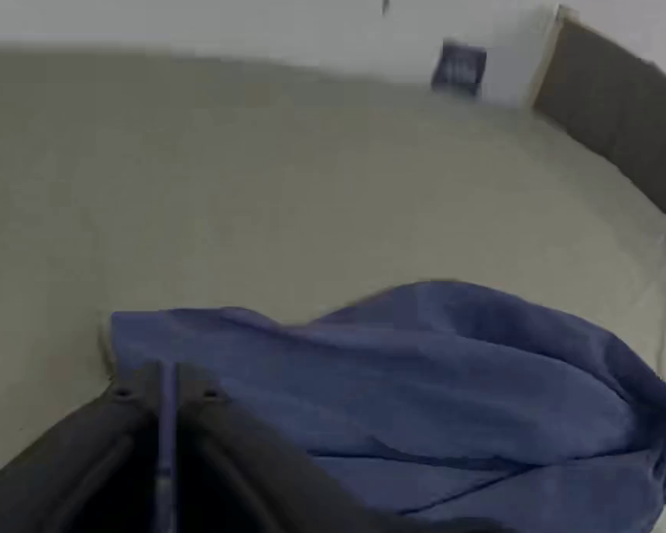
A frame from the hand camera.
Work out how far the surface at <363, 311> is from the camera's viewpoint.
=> The camera is 15.6 in from the surface at <363, 311>.
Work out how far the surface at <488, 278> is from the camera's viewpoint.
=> The camera is 21.1 in from the surface at <488, 278>.
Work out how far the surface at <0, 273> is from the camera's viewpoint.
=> The camera is 11.3 in from the surface at <0, 273>.
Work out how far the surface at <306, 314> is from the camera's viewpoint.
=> The camera is 15.5 in from the surface at <306, 314>.
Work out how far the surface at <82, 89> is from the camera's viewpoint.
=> The camera is 22.1 in from the surface at <82, 89>.
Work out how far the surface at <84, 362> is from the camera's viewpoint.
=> The camera is 10.8 in from the surface at <84, 362>.
